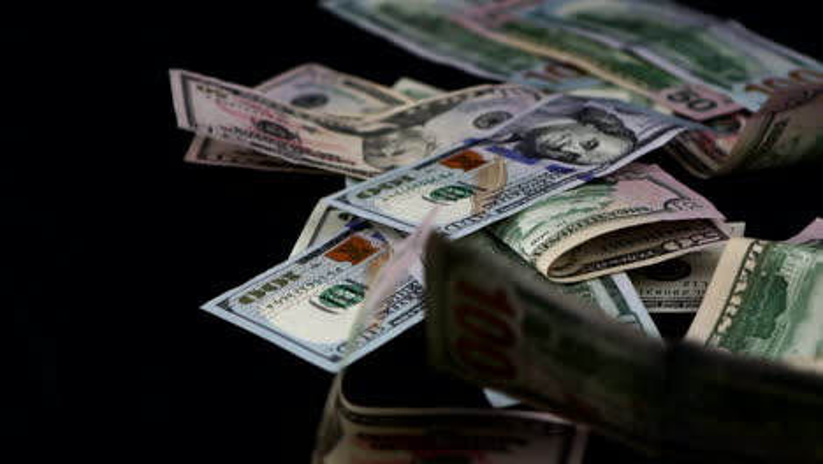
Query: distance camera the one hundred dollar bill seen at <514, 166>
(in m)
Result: The camera is 0.586 m from the one hundred dollar bill seen at <514, 166>.
